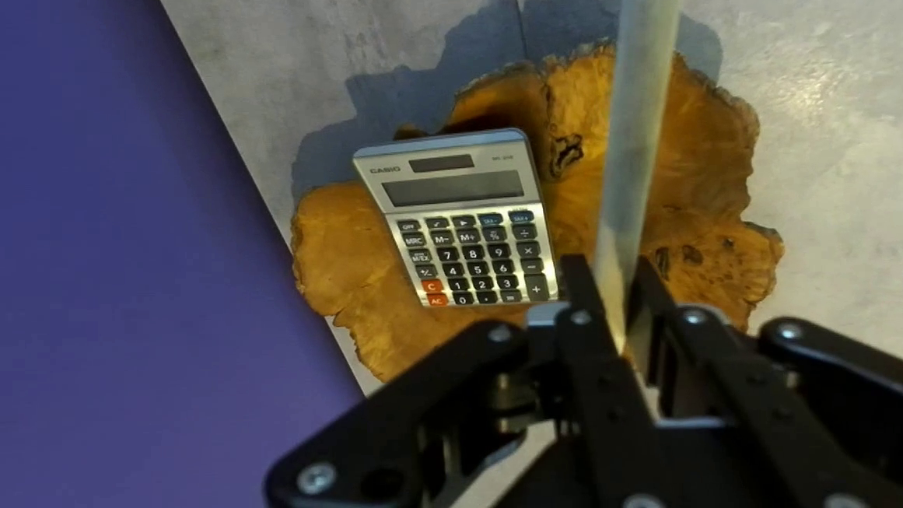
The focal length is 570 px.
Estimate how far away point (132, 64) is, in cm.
36.3
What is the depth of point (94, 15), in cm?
34.4
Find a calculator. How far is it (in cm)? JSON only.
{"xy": [451, 182], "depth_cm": 31.6}
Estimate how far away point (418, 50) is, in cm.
34.6
